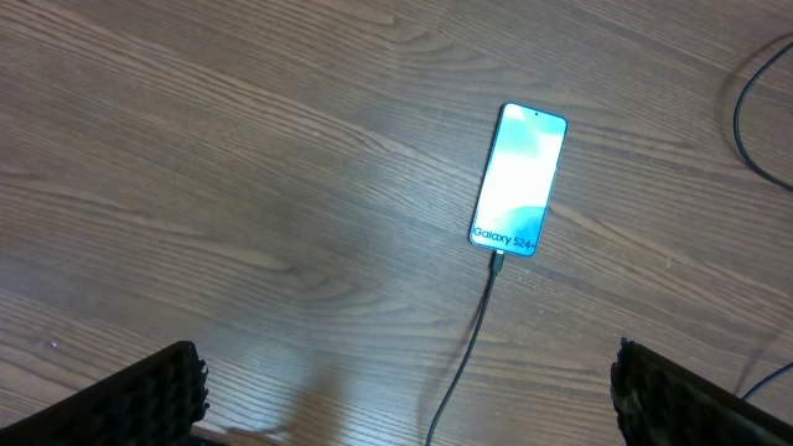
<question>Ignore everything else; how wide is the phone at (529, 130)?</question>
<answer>around 74 millimetres</answer>
